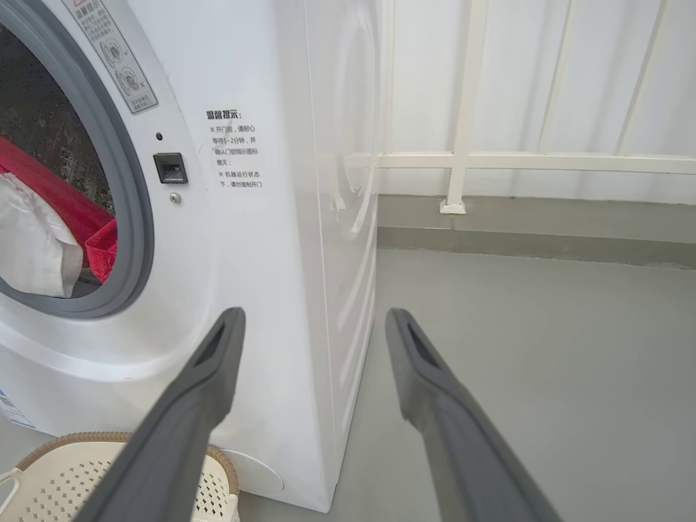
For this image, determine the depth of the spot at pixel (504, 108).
0.978 m
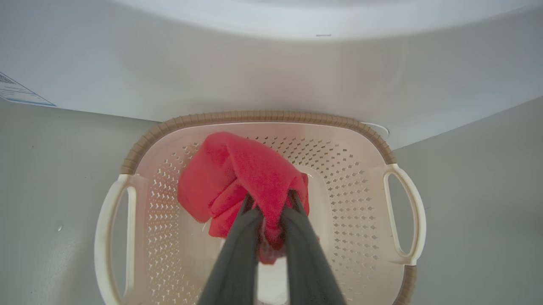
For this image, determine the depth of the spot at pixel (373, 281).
0.217 m
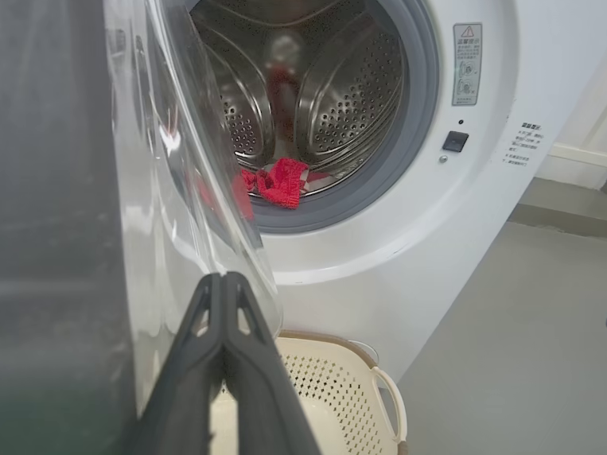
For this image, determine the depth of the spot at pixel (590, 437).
0.760 m
